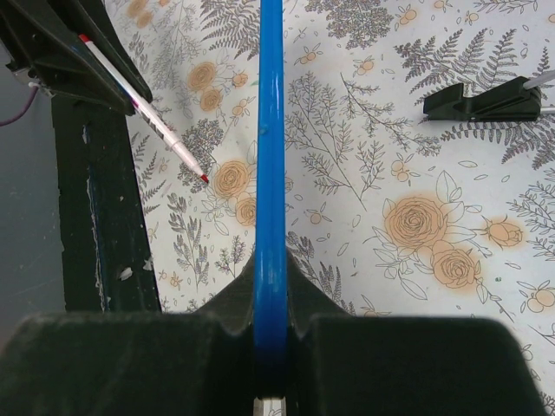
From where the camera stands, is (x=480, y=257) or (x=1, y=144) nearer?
(x=480, y=257)

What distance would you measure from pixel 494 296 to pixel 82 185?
442 millimetres

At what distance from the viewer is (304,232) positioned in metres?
0.283

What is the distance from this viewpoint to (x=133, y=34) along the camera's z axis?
0.479 meters

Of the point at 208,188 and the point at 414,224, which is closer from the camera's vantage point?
the point at 414,224

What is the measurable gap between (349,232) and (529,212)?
0.395 ft

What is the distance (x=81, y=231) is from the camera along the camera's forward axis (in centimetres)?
39.5

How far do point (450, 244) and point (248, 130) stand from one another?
210 mm

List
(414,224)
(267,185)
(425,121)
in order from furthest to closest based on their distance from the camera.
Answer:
(425,121)
(414,224)
(267,185)

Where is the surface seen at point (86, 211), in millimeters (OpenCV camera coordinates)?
(-228, 0, 402)

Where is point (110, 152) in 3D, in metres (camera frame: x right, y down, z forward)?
(-0.206, -0.074, 0.418)

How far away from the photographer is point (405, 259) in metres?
0.245

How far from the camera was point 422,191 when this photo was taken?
25.4 cm

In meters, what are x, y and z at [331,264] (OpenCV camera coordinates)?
(0.042, 0.041, 0.266)

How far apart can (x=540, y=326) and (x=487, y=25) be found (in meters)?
0.232

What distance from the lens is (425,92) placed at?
27.8 centimetres

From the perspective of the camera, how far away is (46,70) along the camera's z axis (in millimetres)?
250

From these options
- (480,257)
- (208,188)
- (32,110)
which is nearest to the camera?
(480,257)

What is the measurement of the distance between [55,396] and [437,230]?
0.248m

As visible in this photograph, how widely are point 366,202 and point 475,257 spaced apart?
0.085 metres

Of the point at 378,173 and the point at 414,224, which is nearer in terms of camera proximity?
the point at 414,224

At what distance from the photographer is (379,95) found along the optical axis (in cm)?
29.4

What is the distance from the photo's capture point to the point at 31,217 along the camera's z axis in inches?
17.47
